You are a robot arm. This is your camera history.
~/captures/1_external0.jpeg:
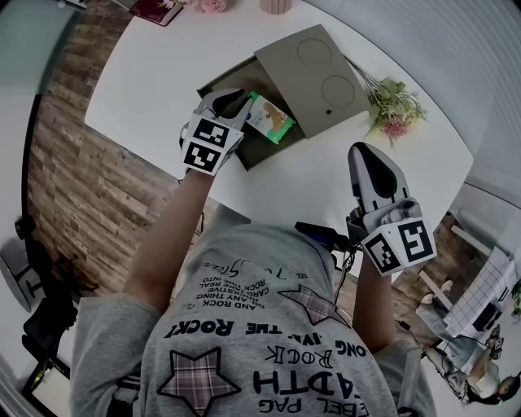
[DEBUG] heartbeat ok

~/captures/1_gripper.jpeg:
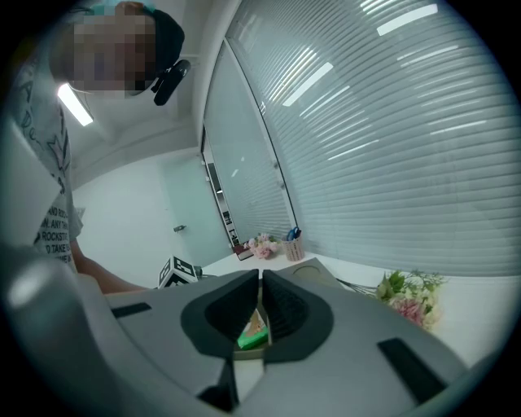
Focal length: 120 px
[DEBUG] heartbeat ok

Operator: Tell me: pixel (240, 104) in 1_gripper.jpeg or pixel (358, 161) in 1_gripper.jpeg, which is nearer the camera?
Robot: Pixel (358, 161) in 1_gripper.jpeg
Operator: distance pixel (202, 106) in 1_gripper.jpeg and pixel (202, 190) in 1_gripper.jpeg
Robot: Approximately 133.4cm
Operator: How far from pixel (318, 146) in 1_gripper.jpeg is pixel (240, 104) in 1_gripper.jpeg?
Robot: Approximately 60.1cm
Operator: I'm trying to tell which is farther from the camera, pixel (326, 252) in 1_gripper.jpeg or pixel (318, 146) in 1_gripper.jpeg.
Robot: Pixel (326, 252) in 1_gripper.jpeg
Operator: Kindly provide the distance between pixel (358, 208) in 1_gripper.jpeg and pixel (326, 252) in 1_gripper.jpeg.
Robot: Approximately 23.7cm
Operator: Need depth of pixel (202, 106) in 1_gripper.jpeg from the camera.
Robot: Approximately 121.5cm
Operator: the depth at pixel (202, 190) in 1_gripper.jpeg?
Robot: Approximately 207.4cm
